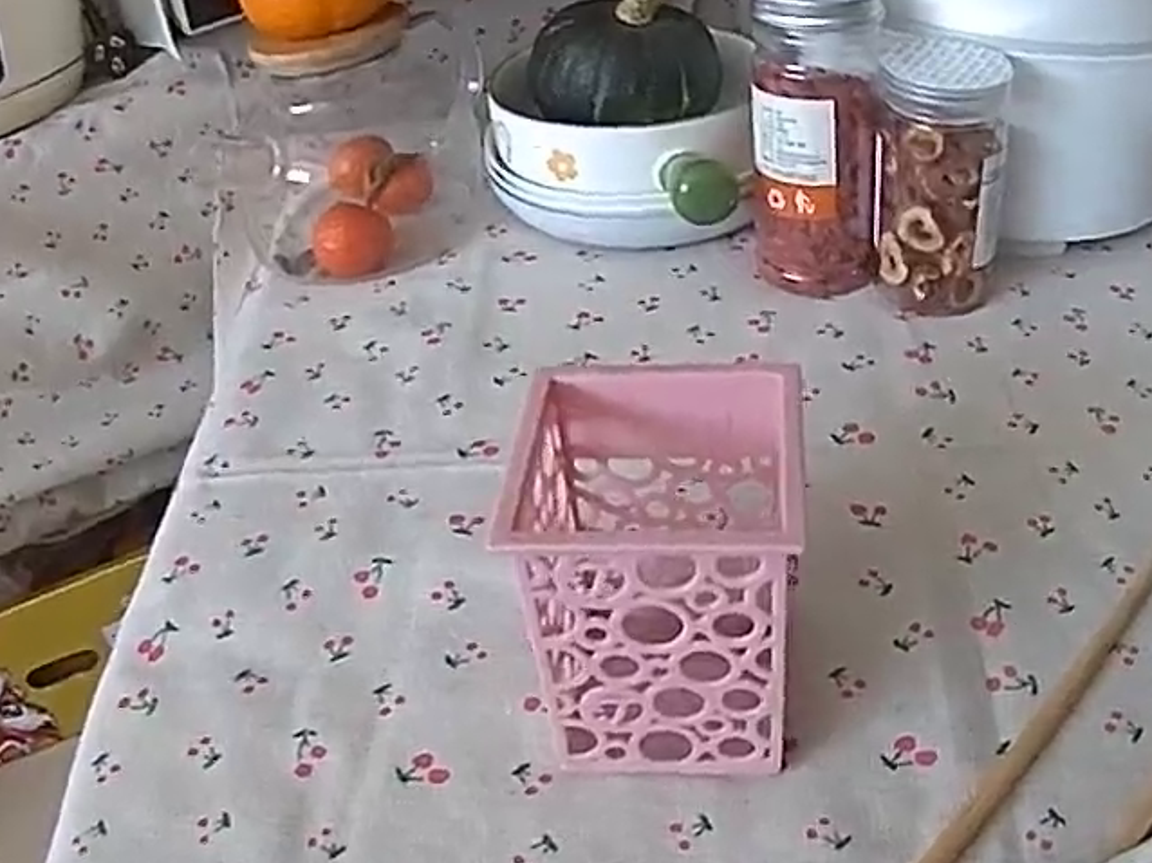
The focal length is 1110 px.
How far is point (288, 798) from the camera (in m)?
0.34
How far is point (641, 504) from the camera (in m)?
0.34
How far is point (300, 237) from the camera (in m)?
0.54
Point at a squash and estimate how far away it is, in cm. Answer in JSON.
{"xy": [609, 62], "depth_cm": 49.9}
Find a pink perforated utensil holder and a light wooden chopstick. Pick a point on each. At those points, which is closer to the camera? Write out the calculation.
Pink perforated utensil holder: at (640, 632), depth ≈ 29.1 cm
Light wooden chopstick: at (1051, 714), depth ≈ 33.0 cm
Compare the depths: 29.1 < 33.0
Closer: pink perforated utensil holder
